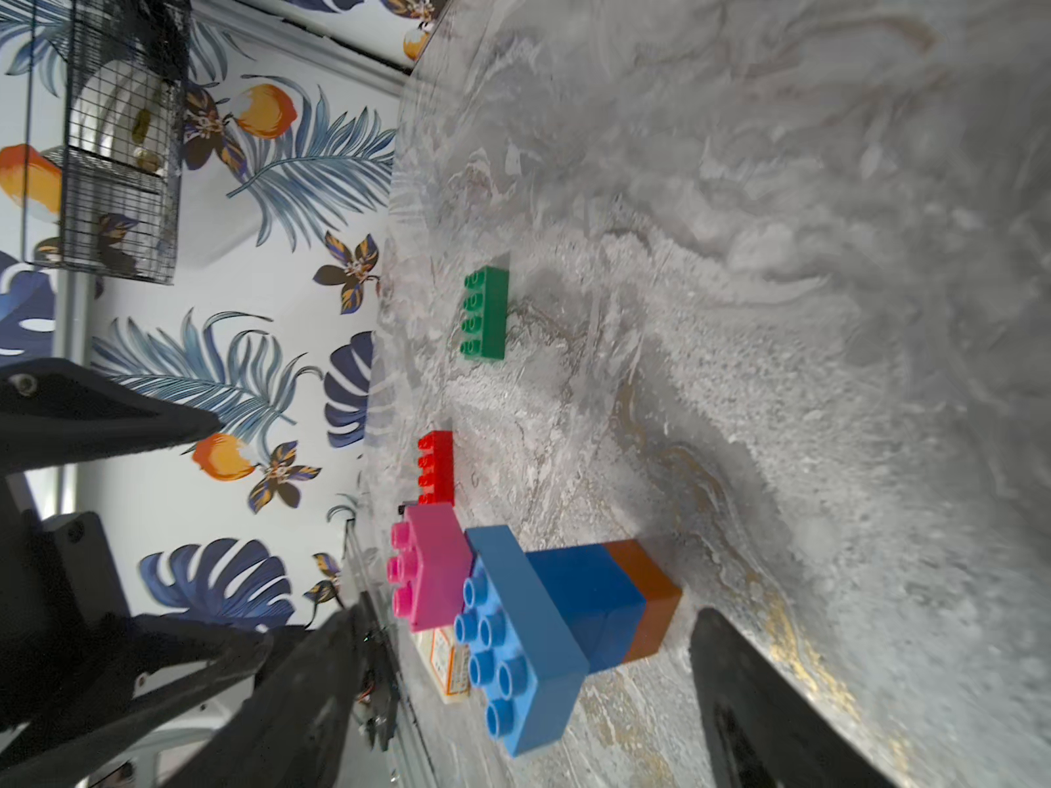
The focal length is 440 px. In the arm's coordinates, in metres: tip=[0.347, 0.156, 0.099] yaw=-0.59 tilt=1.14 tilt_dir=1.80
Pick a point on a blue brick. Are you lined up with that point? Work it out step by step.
Blue brick: pixel (527, 666)
Going straight down, the gripper lands at: (776, 588)
Offset right in the picture ≈ -0.033 m
Offset up in the picture ≈ -0.019 m
Picture right, in the arm's axes = (cos(yaw), sin(yaw)) = (cos(-0.59), sin(-0.59)) = (0.831, -0.556)
Picture up, in the arm's axes = (-sin(yaw), cos(yaw)) = (0.556, 0.831)
Move = offset right × picture right + offset up × picture up = -0.033 × (0.831, -0.556) + (-0.019) × (0.556, 0.831) = (-0.038, 0.003) m
New position = tip + move = (0.347, 0.156) + (-0.038, 0.003) = (0.309, 0.159) m
Distance to move = √((-0.038)² + 0.003²) = 0.038 m
Lined up (within 0.02 m)? 0.038 ≥ 0.02, so no
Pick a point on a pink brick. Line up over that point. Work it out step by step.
Pink brick: pixel (430, 567)
Going straight down, the gripper lands at: (776, 588)
Offset right in the picture ≈ -0.069 m
Offset up in the picture ≈ 0.003 m
Picture right, in the arm's axes = (cos(yaw), sin(yaw)) = (cos(-0.59), sin(-0.59)) = (0.831, -0.556)
Picture up, in the arm's axes = (-sin(yaw), cos(yaw)) = (0.556, 0.831)
Move = offset right × picture right + offset up × picture up = -0.069 × (0.831, -0.556) + 0.003 × (0.556, 0.831) = (-0.056, 0.041) m
New position = tip + move = (0.347, 0.156) + (-0.056, 0.041) = (0.291, 0.197) m
Distance to move = √((-0.056)² + 0.041²) = 0.069 m
Lined up before the move (within 0.02 m)? 0.069 ≥ 0.02, so no
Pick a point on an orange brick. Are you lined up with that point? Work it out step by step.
Orange brick: pixel (658, 589)
Going straight down, the gripper lands at: (776, 588)
Offset right in the picture ≈ -0.043 m
Offset up in the picture ≈ -0.007 m
Picture right, in the arm's axes = (cos(yaw), sin(yaw)) = (cos(-0.59), sin(-0.59)) = (0.831, -0.556)
Picture up, in the arm's axes = (-sin(yaw), cos(yaw)) = (0.556, 0.831)
Move = offset right × picture right + offset up × picture up = -0.043 × (0.831, -0.556) + (-0.007) × (0.556, 0.831) = (-0.040, 0.018) m
New position = tip + move = (0.347, 0.156) + (-0.040, 0.018) = (0.307, 0.174) m
Distance to move = √((-0.040)² + 0.018²) = 0.044 m
Lined up (within 0.02 m)? 0.044 ≥ 0.02, so no
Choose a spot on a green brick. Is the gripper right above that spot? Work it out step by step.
Green brick: pixel (483, 326)
Going straight down, the gripper lands at: (776, 588)
Offset right in the picture ≈ -0.192 m
Offset up in the picture ≈ 0.135 m
Picture right, in the arm's axes = (cos(yaw), sin(yaw)) = (cos(-0.59), sin(-0.59)) = (0.831, -0.556)
Picture up, in the arm's axes = (-sin(yaw), cos(yaw)) = (0.556, 0.831)
Move = offset right × picture right + offset up × picture up = -0.192 × (0.831, -0.556) + 0.135 × (0.556, 0.831) = (-0.084, 0.219) m
New position = tip + move = (0.347, 0.156) + (-0.084, 0.219) = (0.263, 0.375) m
Distance to move = √((-0.084)² + 0.219²) = 0.235 m
Lined up (within 0.02 m)? 0.235 ≥ 0.02, so no
